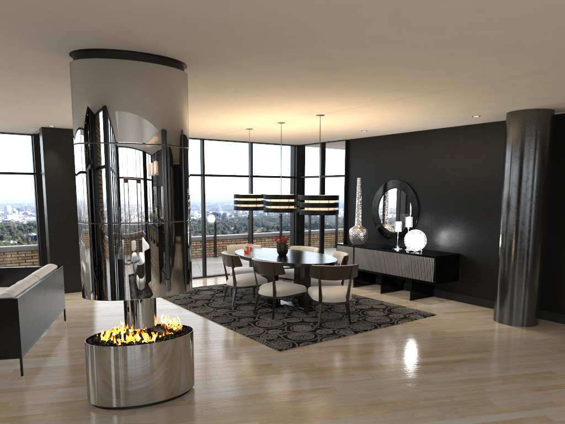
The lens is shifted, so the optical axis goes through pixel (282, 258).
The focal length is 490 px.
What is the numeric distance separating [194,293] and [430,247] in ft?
13.2

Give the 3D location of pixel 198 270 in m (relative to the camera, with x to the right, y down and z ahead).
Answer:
(-1.68, 0.24, 9.75)

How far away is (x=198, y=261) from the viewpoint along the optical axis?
9740mm

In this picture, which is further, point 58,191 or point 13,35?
point 58,191

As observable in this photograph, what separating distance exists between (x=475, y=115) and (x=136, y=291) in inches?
199

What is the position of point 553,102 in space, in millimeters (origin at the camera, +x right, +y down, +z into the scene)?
(3074, -1770, 5521)

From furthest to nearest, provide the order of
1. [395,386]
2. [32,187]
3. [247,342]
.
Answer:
[32,187] → [247,342] → [395,386]

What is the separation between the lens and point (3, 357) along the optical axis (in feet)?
14.8

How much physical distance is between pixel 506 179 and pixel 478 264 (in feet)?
5.28

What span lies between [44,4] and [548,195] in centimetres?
587

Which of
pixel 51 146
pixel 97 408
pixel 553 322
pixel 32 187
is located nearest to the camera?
pixel 97 408

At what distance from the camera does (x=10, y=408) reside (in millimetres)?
3906

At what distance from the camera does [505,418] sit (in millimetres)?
3752

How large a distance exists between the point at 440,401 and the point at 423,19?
290 centimetres

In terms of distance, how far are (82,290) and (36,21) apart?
1906mm

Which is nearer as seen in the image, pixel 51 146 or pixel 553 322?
pixel 553 322

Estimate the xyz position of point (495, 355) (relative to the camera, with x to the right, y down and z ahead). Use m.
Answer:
(2.28, 1.03, 5.21)

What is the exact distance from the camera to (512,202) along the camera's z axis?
6.20 metres

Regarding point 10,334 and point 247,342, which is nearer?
point 10,334

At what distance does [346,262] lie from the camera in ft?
23.6

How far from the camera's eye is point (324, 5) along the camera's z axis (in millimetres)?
2659

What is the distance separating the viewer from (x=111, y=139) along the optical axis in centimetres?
357

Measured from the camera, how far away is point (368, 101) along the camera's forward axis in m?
5.52
